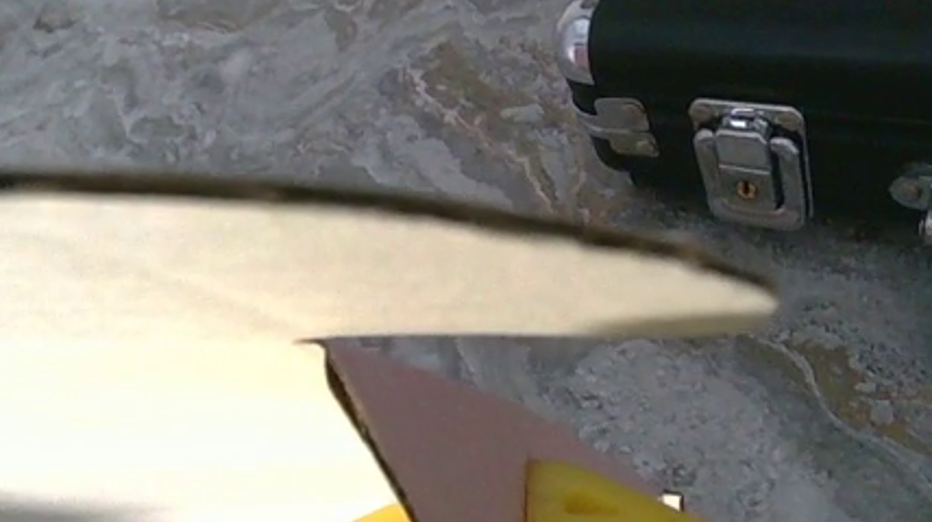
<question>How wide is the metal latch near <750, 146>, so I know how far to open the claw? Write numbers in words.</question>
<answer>three centimetres</answer>
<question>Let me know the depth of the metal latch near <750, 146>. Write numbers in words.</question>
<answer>twenty centimetres</answer>
